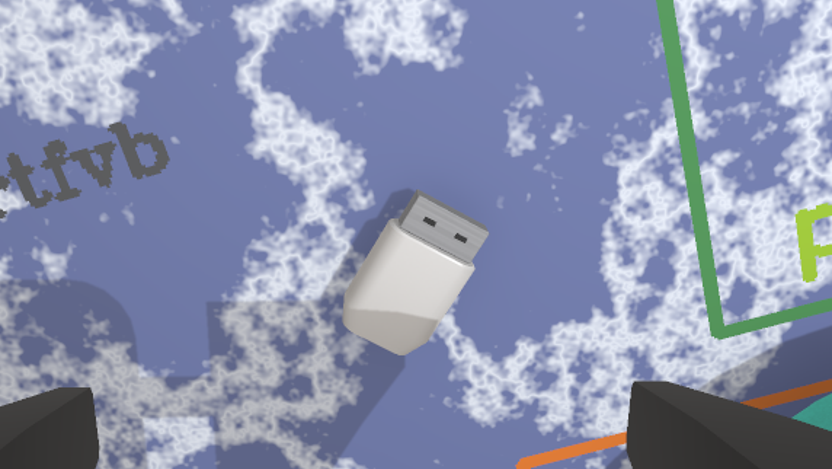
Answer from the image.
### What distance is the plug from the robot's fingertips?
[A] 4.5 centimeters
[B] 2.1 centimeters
[A] 4.5 centimeters

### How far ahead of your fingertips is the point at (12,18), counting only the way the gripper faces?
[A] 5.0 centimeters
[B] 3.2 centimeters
[A] 5.0 centimeters

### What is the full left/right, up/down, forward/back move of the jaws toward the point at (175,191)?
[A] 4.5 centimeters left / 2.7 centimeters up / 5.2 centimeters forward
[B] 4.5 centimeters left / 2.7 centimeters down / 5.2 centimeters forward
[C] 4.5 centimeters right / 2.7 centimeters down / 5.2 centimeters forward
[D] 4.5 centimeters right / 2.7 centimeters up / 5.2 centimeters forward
[A] 4.5 centimeters left / 2.7 centimeters up / 5.2 centimeters forward

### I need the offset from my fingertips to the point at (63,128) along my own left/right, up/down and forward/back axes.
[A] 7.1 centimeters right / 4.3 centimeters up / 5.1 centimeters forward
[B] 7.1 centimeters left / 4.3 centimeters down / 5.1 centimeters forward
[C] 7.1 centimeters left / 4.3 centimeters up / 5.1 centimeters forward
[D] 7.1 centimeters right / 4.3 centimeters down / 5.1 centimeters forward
[C] 7.1 centimeters left / 4.3 centimeters up / 5.1 centimeters forward

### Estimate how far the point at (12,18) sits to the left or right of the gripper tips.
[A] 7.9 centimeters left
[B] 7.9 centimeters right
[A] 7.9 centimeters left

